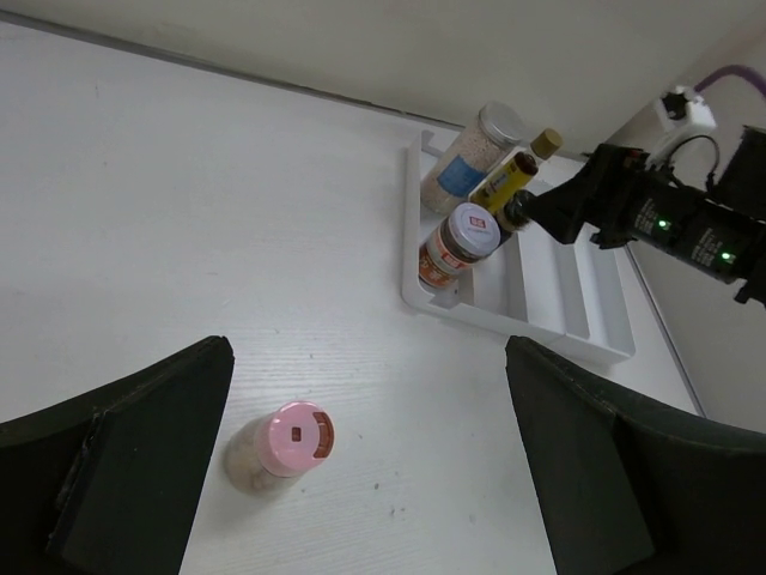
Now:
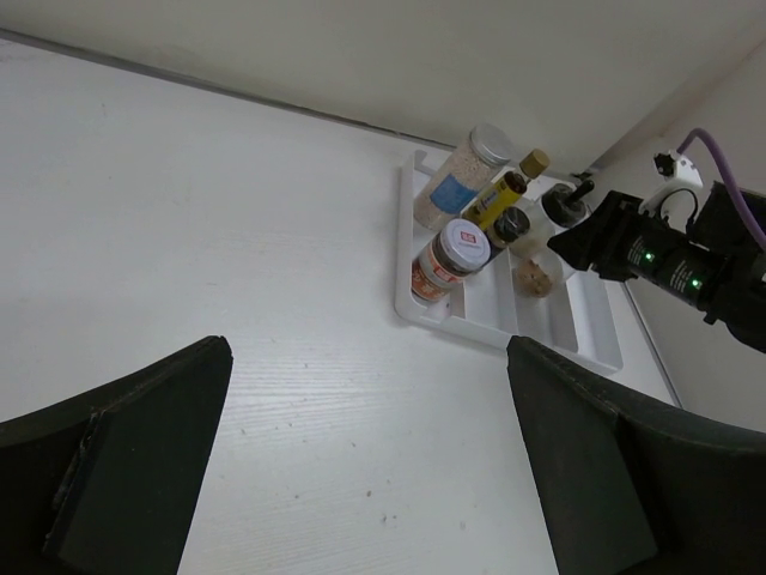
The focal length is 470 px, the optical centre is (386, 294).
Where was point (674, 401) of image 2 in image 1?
[687, 391]
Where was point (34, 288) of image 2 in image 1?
[29, 280]
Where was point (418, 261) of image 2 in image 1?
[425, 247]
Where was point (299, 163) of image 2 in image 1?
[302, 146]
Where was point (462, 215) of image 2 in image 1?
[471, 198]
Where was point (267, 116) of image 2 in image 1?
[268, 97]
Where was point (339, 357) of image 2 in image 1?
[345, 347]
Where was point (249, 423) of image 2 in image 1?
[253, 416]
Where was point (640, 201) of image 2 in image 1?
moved
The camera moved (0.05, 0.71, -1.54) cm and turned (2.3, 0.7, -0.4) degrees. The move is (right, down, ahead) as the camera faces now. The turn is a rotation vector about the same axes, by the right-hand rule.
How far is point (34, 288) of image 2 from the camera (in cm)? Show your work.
Match in image 1: (29, 280)
Lens distortion: small
With the camera's turn undone = (29, 280) rotated by (-2.3, -0.7, 0.4) degrees = (20, 296)
Shift in x = 20 - 34 = -14 px
Pixels from centre = 20 - 386 = -366 px
Depth = (focal length · move right - pixels from centre · move ahead) / shift = (470 · 0.05 - (-366) · (-1.54)) / (-14) = (23.5 - 563.64) / (-14) = -540.14 / (-14) = 38.6 cm
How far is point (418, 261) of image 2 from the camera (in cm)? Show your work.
Match in image 1: (425, 247)
Lens distortion: small
With the camera's turn undone = (425, 247) rotated by (-2.3, -0.7, 0.4) degrees = (419, 266)
Shift in y = 266 - 261 = 5 px, too small to triangulate
Depth ≈ 56.1 cm
